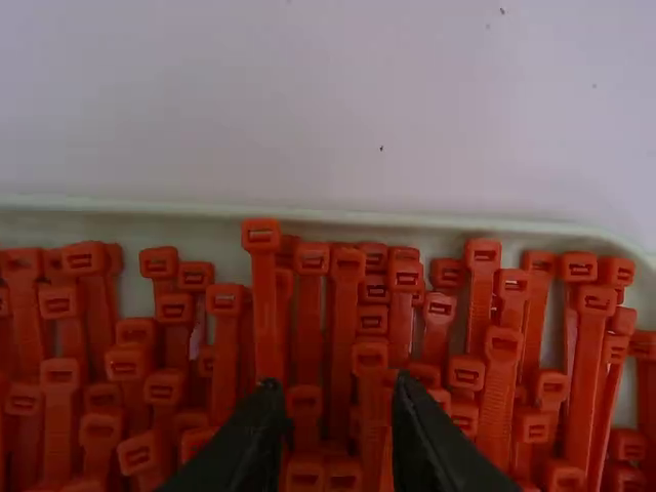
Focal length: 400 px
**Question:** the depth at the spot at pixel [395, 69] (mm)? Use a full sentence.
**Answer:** From the viewpoint of this photo, the spot at pixel [395, 69] is 128 millimeters away.

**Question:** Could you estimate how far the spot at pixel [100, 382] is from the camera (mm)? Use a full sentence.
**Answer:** The spot at pixel [100, 382] has a depth from the camera of 101 millimeters.

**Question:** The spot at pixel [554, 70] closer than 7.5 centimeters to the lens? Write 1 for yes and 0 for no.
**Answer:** 0

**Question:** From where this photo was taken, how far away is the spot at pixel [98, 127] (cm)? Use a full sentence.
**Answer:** The camera sees the spot at pixel [98, 127] at a depth of 11.6 centimeters.

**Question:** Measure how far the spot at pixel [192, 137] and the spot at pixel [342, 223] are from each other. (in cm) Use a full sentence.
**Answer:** The real-world distance between the spot at pixel [192, 137] and the spot at pixel [342, 223] is approximately 5.3 centimeters.

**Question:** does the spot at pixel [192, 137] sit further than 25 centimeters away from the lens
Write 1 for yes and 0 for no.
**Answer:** 0

